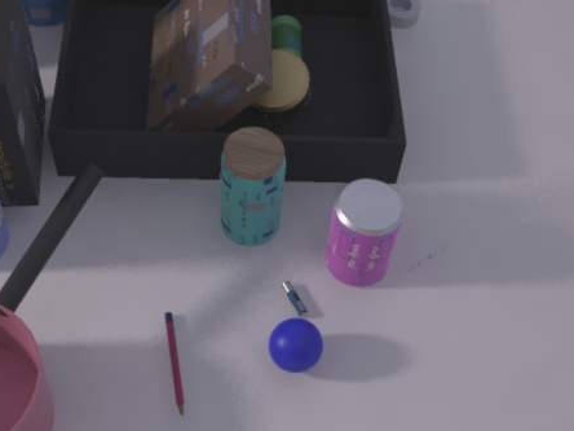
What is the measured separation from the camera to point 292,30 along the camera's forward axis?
1.159 meters

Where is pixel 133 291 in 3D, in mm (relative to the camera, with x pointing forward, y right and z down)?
(965, -165, 83)

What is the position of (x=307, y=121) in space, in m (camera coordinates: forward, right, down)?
(1.124, 0.026, -0.119)

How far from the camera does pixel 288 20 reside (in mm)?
1168

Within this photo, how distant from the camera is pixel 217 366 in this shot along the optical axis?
91.8 centimetres

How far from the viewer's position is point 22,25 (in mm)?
980

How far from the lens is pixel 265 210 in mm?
953

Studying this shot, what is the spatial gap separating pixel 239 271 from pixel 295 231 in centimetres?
8.5

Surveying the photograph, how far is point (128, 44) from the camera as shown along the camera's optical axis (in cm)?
118.0

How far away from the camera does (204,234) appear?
3.329 feet

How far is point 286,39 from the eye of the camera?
114.6 centimetres

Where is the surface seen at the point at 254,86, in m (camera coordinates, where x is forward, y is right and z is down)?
(0.988, -0.036, -0.143)

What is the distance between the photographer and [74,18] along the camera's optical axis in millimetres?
1114
